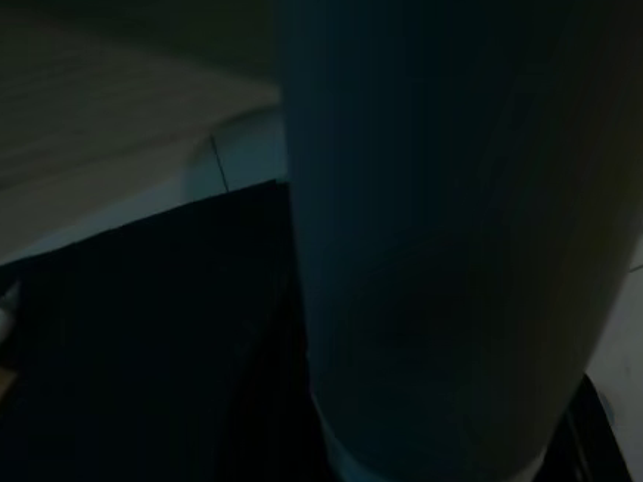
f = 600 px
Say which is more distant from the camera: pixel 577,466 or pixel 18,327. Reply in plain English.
Between pixel 577,466 and pixel 18,327, the object deeper in the scene is pixel 18,327.
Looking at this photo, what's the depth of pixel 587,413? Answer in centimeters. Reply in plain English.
In this image, the depth of pixel 587,413 is roughly 7.3 cm.
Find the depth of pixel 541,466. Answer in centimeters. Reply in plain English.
The distance between the lens and pixel 541,466 is 6.8 cm.
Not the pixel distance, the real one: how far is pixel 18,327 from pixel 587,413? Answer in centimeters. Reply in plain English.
Between pixel 18,327 and pixel 587,413, the distance is 97.5 cm.
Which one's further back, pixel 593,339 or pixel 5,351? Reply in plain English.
Comparing pixel 593,339 with pixel 5,351, the object at greater depth is pixel 5,351.
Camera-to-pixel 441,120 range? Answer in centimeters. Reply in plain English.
Measured from the camera, pixel 441,120 is 4.3 cm away.
